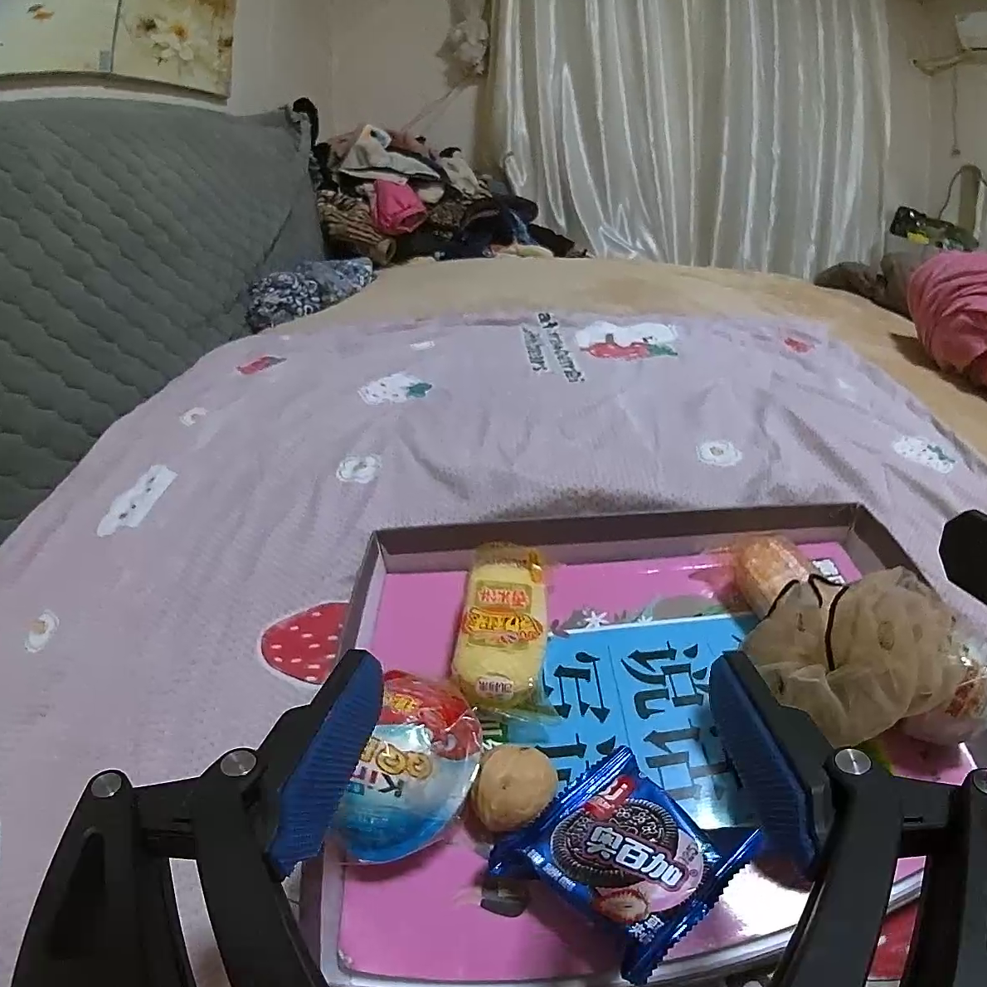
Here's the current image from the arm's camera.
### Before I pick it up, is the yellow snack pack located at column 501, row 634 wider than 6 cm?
no

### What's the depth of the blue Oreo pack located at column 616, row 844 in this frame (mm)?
around 145 mm

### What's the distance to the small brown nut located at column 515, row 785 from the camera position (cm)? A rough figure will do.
around 16 cm

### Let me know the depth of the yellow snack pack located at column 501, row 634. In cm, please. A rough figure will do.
around 22 cm

